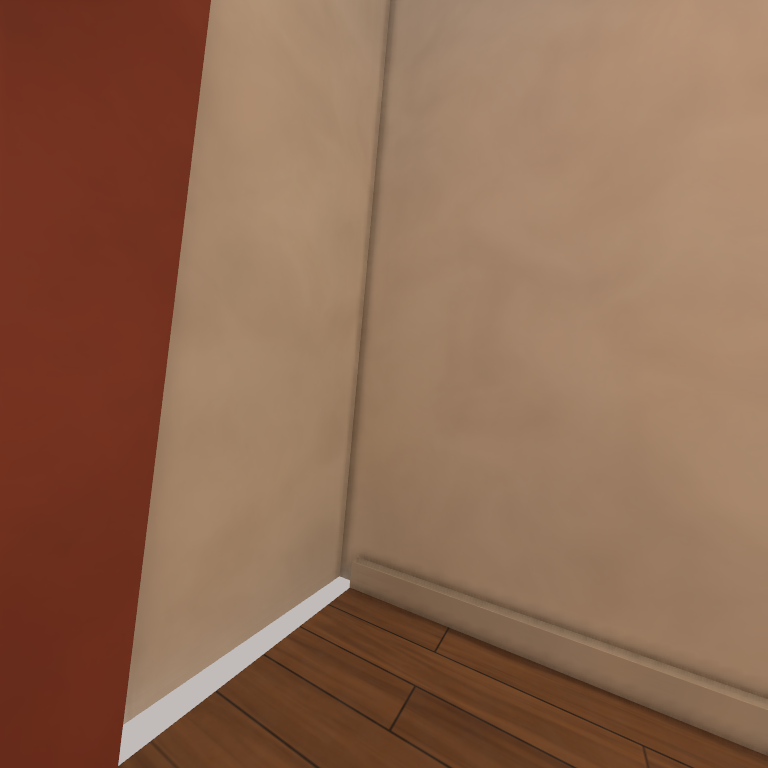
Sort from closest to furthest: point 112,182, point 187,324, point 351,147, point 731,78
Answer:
point 112,182 < point 187,324 < point 731,78 < point 351,147

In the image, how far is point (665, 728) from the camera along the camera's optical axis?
72.8cm

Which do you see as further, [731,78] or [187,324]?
[731,78]

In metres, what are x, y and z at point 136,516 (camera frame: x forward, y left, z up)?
(0.543, 0.396, -0.212)

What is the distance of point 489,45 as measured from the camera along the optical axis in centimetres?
115.3

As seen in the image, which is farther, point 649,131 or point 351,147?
point 351,147

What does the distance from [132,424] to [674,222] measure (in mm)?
1279

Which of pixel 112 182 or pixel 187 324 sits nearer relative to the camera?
pixel 112 182

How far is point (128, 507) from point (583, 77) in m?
1.55

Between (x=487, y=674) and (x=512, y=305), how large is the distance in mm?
989

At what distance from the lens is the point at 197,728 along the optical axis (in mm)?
645

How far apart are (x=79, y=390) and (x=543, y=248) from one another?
1.13 m

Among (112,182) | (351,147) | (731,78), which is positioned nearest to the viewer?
(112,182)

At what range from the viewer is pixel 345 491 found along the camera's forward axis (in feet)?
4.11

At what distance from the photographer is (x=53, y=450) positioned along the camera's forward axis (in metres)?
0.45

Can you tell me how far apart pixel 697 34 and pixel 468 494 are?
4.518 ft

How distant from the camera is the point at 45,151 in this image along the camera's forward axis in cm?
43.2

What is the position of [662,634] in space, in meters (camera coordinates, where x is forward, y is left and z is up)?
(0.806, -0.662, -0.596)

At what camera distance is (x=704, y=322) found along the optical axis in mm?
821

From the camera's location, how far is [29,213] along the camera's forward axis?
42.2cm

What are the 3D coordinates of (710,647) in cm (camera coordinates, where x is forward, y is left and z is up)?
(76.5, -73.7, -59.5)

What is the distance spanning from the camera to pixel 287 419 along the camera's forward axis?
977mm

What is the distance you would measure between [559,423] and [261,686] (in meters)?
0.97
